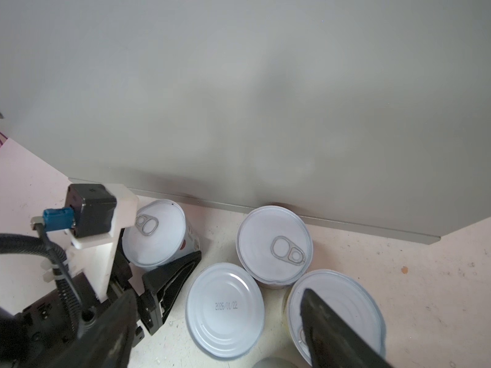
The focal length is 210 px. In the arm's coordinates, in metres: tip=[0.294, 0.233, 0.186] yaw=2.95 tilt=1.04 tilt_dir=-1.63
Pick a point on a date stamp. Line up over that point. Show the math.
Date stamp: pixel (226, 306)
Going straight down, the gripper lands at: (239, 310)
Gap right in the image ~ -0.012 m
Gap up in the image ~ 0.004 m
Image right, in the arm's axes = (cos(yaw), sin(yaw)) = (cos(2.95), sin(2.95)) = (-0.982, 0.190)
Image up, in the arm's axes = (-sin(yaw), cos(yaw)) = (-0.190, -0.982)
Move = gap right * image right + gap up * image up = -0.012 * (-0.982, 0.190) + 0.004 * (-0.190, -0.982) = (0.011, -0.006) m
Target = tip + move = (0.294, 0.233) + (0.011, -0.006) = (0.305, 0.227) m
Length of the move = sqrt(0.011**2 + (-0.006)**2) = 0.013 m
Lined up before the move (within 0.02 m)? 0.013 < 0.02, so yes
